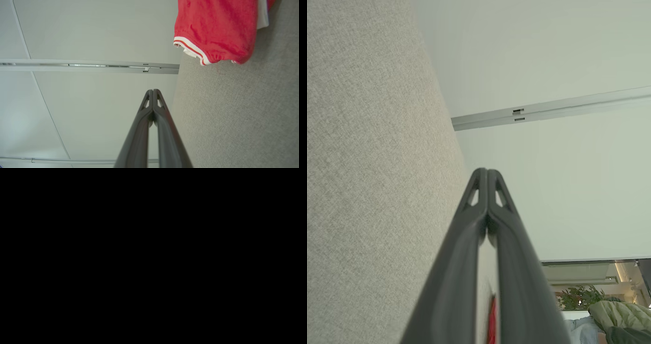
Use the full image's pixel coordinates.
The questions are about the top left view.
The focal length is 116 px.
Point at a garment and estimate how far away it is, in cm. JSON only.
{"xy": [217, 30], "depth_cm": 12.4}
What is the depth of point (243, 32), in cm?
10.4
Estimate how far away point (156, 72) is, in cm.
47.8
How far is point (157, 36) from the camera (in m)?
0.423
